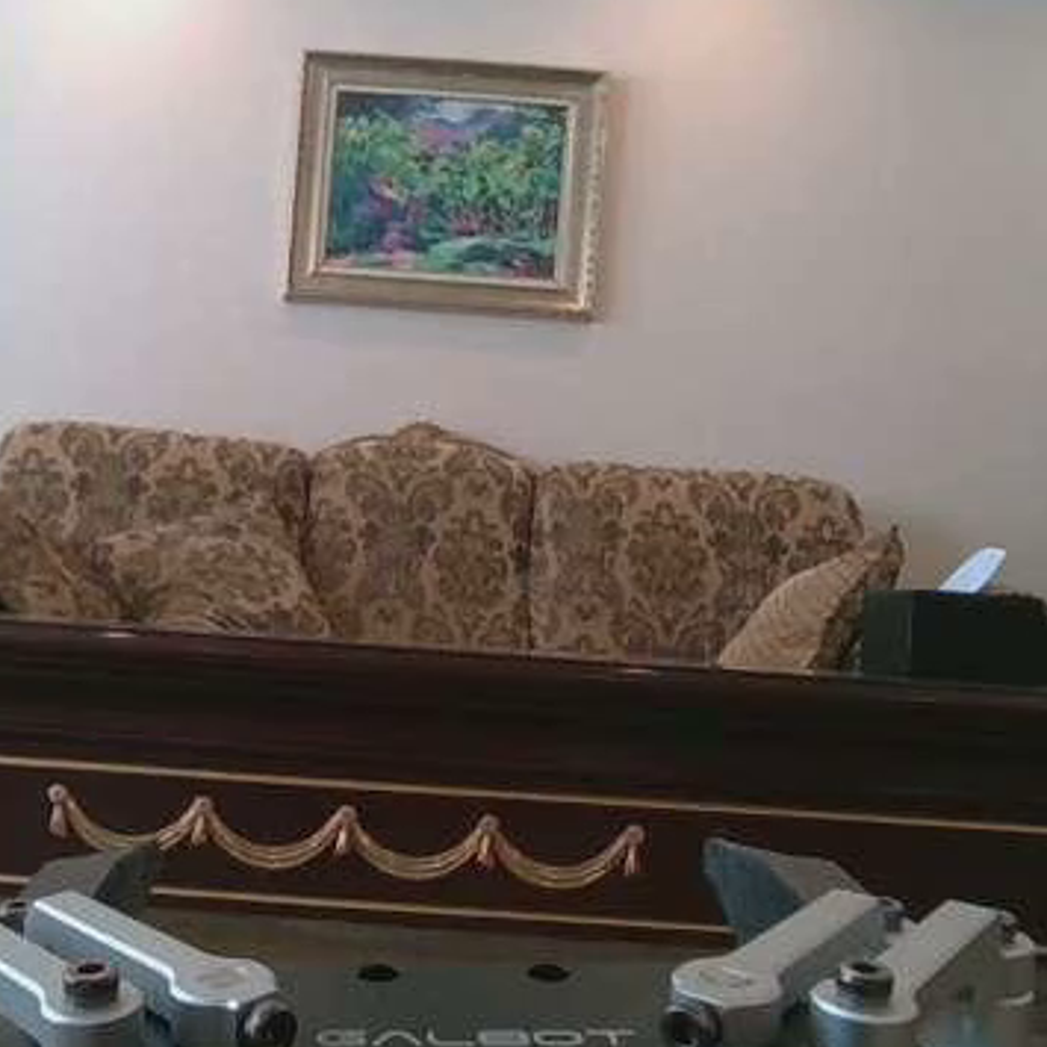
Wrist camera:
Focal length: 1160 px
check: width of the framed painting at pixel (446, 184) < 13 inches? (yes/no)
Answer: no
